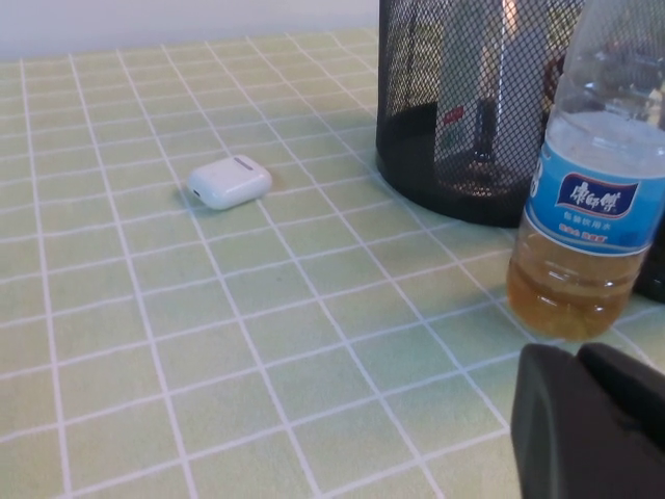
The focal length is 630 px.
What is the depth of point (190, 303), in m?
0.366
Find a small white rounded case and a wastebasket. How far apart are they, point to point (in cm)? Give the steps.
Small white rounded case: pixel (230, 182), depth ≈ 43.7 cm
Wastebasket: pixel (468, 114), depth ≈ 41.3 cm
Offset across the image ≈ 16.5 cm
Depth offset = 43.7 - 41.3 = 2.4 cm
Straight-line distance = sqrt(offset across the image^2 + depth offset^2) = sqrt(16.5^2 + 2.4^2) = 16.7 cm
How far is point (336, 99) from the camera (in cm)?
60.5
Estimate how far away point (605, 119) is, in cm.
27.2
